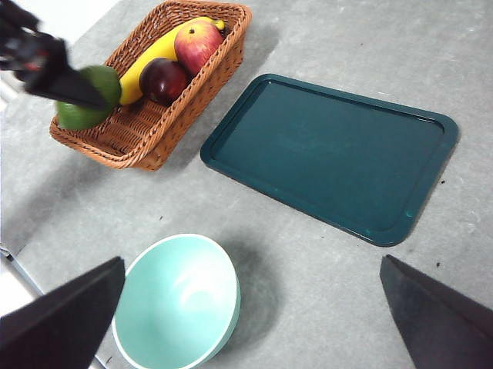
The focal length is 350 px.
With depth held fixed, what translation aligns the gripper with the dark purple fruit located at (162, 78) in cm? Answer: left: 12.2 cm and up: 3.4 cm
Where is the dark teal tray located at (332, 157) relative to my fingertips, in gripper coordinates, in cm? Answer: right: 8.9 cm, down: 4.2 cm and forward: 27.1 cm
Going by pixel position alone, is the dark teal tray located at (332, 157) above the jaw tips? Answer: yep
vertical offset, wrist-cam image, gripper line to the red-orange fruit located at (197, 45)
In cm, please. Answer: up: 7.6 cm
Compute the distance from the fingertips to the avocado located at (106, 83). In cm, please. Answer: approx. 38.7 cm
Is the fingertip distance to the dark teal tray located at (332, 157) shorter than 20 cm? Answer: nope
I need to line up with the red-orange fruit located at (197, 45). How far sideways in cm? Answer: left: 7.5 cm
